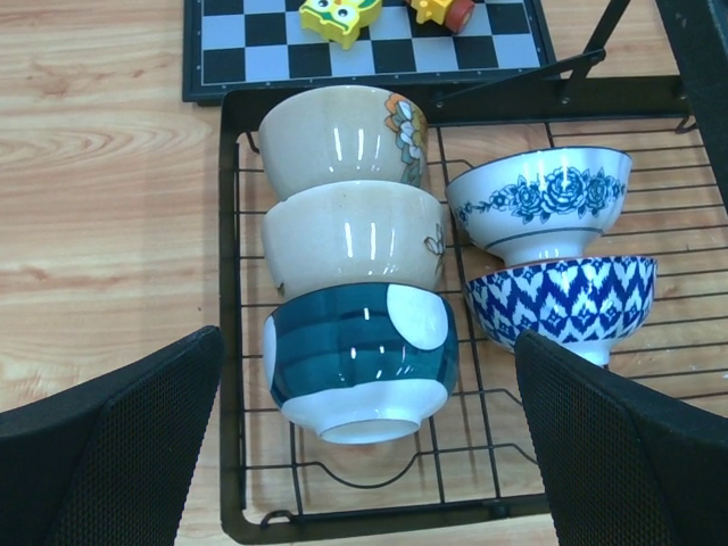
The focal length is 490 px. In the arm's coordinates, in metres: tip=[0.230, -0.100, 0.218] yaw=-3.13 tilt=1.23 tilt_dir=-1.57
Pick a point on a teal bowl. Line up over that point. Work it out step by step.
Teal bowl: at (360, 360)
Where the gripper would land: (358, 384)
Error right in the picture ≈ 0.000 m
Error up in the picture ≈ 0.011 m
Picture right, in the arm's axes = (cos(yaw), sin(yaw)) = (cos(-3.13), sin(-3.13)) = (-1.000, -0.012)
Picture up, in the arm's axes = (-sin(yaw), cos(yaw)) = (0.012, -1.000)
Move = error right × picture right + error up × picture up = 0.000 × (-1.000, -0.012) + 0.011 × (0.012, -1.000) = (0.000, -0.011) m
Goal = tip + move = (0.230, -0.100) + (0.000, -0.011) = (0.230, -0.111) m
Distance to move = √(0.000² + (-0.011)²) = 0.011 m
Lined up before the move (within 0.02 m)? 0.011 < 0.02, so yes
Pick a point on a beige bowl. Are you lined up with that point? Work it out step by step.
Beige bowl: at (355, 239)
Where the gripper would land: (358, 384)
Error right in the picture ≈ -0.004 m
Error up in the picture ≈ 0.075 m
Picture right, in the arm's axes = (cos(yaw), sin(yaw)) = (cos(-3.13), sin(-3.13)) = (-1.000, -0.012)
Picture up, in the arm's axes = (-sin(yaw), cos(yaw)) = (0.012, -1.000)
Move = error right × picture right + error up × picture up = -0.004 × (-1.000, -0.012) + 0.075 × (0.012, -1.000) = (0.005, -0.075) m
Goal = tip + move = (0.230, -0.100) + (0.005, -0.075) = (0.235, -0.175) m
Distance to move = √(0.005² + (-0.075)²) = 0.075 m
Lined up (within 0.02 m)? 0.075 ≥ 0.02, so no
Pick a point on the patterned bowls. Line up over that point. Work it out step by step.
Patterned bowls: at (560, 300)
Where the gripper would land: (358, 384)
Error right in the picture ≈ 0.106 m
Error up in the picture ≈ 0.047 m
Picture right, in the arm's axes = (cos(yaw), sin(yaw)) = (cos(-3.13), sin(-3.13)) = (-1.000, -0.012)
Picture up, in the arm's axes = (-sin(yaw), cos(yaw)) = (0.012, -1.000)
Move = error right × picture right + error up × picture up = 0.106 × (-1.000, -0.012) + 0.047 × (0.012, -1.000) = (-0.105, -0.048) m
Goal = tip + move = (0.230, -0.100) + (-0.105, -0.048) = (0.125, -0.148) m
Distance to move = √((-0.105)² + (-0.048)²) = 0.115 m
Lined up before the move (within 0.02 m)? 0.115 ≥ 0.02, so no
